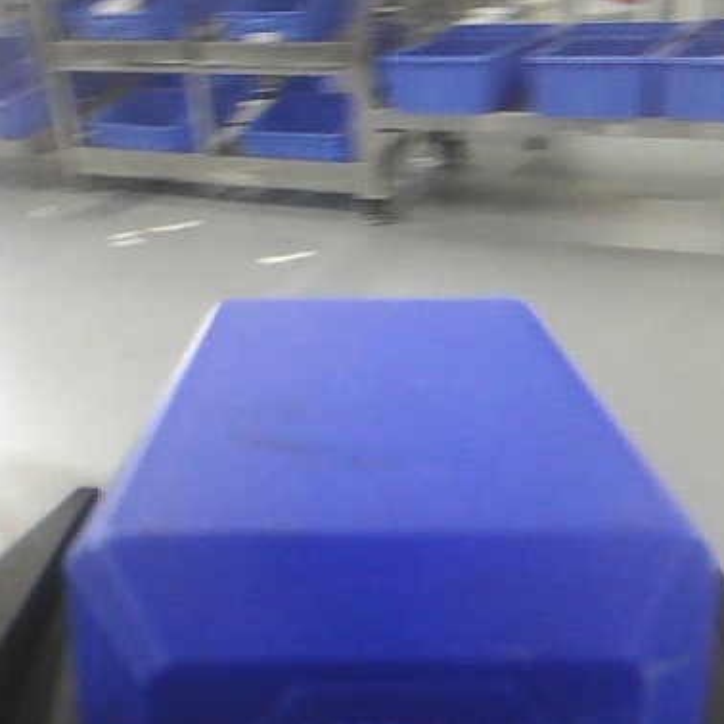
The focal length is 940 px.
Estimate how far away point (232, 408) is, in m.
0.092
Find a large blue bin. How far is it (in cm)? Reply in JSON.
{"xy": [389, 590], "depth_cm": 7.0}
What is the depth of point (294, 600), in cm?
7.0
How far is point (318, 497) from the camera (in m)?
0.077
